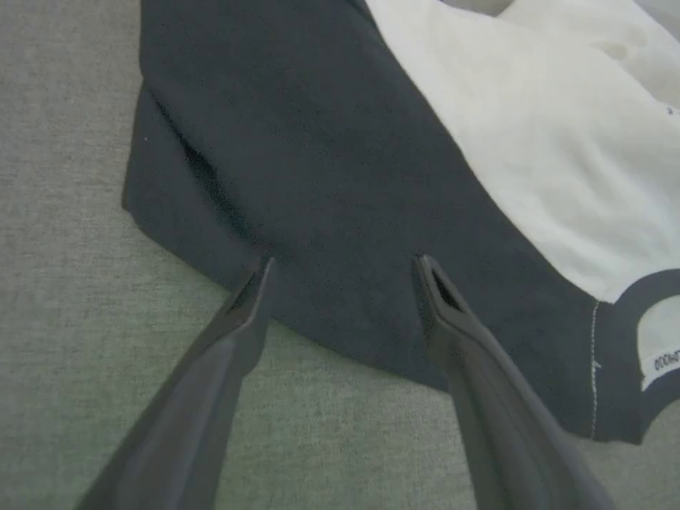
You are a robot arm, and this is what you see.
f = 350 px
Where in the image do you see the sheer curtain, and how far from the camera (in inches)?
I don't see the sheer curtain anywhere in the frame.
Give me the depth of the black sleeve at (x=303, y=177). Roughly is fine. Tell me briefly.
In this image, the depth of the black sleeve at (x=303, y=177) is roughly 6 inches.
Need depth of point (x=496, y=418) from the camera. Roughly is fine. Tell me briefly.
Point (x=496, y=418) sits 3 inches from the camera.
